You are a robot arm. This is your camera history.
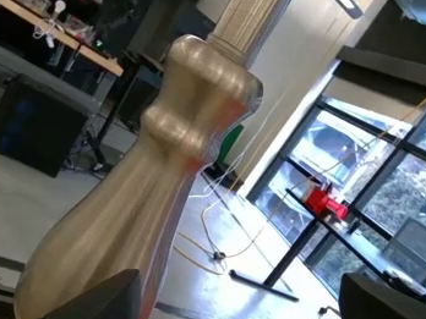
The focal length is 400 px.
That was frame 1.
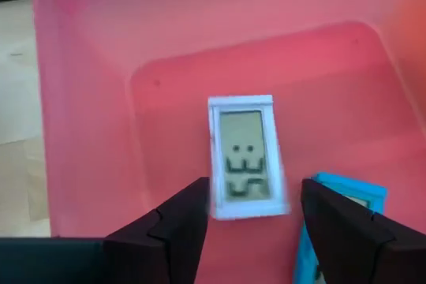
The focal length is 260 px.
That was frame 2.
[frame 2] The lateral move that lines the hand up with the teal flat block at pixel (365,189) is 2 inches to the right.
